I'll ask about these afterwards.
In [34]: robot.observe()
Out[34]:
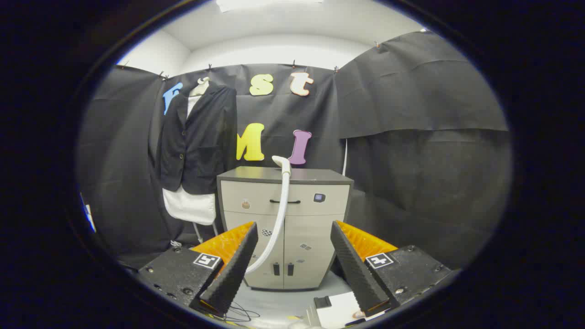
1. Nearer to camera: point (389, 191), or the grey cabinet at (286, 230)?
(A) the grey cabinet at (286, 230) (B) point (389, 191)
(A)
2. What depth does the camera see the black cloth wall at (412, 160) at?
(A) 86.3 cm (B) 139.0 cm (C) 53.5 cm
(C)
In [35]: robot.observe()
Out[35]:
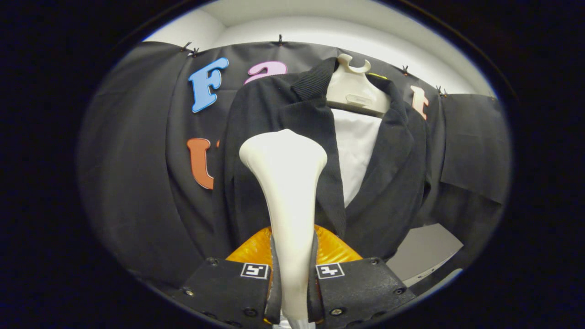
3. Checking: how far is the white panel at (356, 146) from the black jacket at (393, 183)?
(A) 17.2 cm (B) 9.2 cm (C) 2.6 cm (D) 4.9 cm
(B)
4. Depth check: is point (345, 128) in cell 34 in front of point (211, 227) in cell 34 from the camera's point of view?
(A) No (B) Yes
(A)
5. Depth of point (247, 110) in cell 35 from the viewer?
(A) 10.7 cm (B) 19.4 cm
(B)
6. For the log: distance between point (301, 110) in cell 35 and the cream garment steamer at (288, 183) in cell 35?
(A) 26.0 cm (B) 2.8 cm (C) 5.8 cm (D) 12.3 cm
(D)
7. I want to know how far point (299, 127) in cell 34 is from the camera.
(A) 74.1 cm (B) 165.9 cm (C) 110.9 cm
(C)
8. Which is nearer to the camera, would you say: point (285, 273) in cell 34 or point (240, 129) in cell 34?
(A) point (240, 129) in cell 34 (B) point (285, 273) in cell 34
(B)
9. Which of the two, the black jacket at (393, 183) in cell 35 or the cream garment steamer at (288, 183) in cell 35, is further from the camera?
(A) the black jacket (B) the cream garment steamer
(A)
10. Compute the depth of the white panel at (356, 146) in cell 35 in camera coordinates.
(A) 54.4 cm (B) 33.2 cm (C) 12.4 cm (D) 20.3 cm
(D)
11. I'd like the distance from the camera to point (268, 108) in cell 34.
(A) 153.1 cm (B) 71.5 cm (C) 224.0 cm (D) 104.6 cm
(D)
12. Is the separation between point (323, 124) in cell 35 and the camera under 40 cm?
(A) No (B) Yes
(B)
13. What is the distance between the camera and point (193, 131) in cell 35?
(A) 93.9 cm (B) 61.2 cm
(B)
